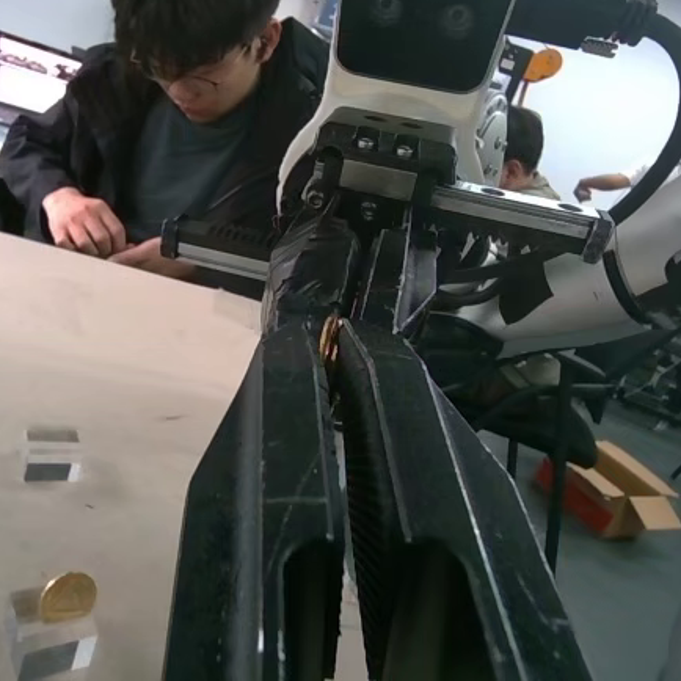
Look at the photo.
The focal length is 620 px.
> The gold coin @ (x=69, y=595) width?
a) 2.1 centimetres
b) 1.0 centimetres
a) 2.1 centimetres
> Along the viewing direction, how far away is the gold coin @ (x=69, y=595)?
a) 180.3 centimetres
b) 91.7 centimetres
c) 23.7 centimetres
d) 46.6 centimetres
c) 23.7 centimetres
